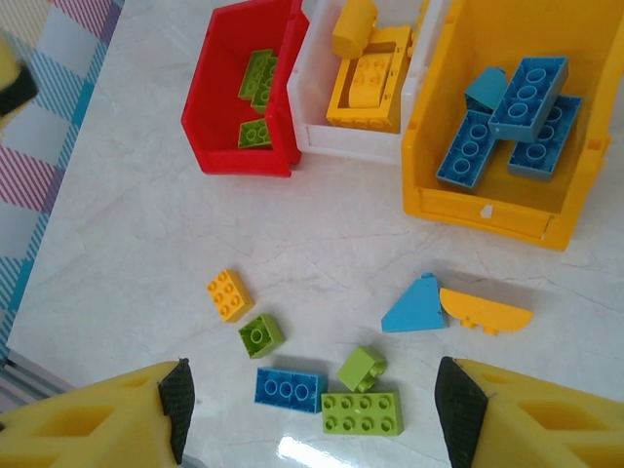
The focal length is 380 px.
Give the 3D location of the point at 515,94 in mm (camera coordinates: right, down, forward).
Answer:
(163, -111, 297)

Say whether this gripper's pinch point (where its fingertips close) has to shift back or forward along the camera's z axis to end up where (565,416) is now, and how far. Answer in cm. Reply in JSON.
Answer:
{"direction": "back", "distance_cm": 2.4}

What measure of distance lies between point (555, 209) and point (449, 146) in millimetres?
93

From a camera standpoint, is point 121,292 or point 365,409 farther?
point 121,292

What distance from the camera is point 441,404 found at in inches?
3.56

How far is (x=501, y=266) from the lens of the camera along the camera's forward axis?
304 millimetres

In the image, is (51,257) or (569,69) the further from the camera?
(51,257)

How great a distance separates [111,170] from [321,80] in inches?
14.87

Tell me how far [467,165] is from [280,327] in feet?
0.750

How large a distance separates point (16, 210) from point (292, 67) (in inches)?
22.47

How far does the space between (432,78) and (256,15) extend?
230 mm

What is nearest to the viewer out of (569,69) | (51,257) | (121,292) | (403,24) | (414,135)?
(414,135)

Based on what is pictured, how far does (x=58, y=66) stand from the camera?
67.6cm

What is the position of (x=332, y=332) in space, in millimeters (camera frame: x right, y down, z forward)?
(24, 91, 356)

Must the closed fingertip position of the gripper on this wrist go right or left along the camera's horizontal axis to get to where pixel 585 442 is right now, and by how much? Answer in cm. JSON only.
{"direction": "right", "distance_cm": 4.0}

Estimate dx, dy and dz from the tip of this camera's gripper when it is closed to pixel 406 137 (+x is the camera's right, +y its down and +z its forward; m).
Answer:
(0.072, -0.107, 0.191)

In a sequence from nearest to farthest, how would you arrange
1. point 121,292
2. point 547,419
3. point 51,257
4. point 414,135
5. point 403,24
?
point 547,419, point 414,135, point 403,24, point 121,292, point 51,257

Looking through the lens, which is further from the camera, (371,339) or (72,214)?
(72,214)

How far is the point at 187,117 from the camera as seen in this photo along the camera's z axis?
0.407 metres

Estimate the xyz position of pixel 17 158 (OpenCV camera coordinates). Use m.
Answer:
(-0.486, -0.129, 0.635)

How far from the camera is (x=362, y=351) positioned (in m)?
0.308

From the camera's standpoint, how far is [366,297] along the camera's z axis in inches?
13.77

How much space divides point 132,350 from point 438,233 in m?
0.385

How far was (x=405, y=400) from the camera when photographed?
1.028ft

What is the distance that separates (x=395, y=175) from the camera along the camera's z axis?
365 mm

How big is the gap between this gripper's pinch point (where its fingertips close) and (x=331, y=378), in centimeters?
27.1

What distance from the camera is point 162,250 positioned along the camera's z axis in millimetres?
488
